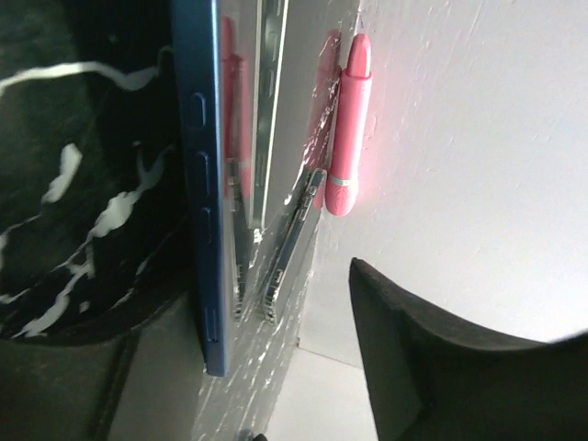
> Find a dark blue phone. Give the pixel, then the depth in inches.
<204, 184>, 3.3 inches
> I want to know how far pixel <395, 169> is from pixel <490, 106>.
5.1 inches
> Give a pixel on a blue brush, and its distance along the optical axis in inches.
No blue brush in view
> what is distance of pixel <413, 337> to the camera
3.1 inches
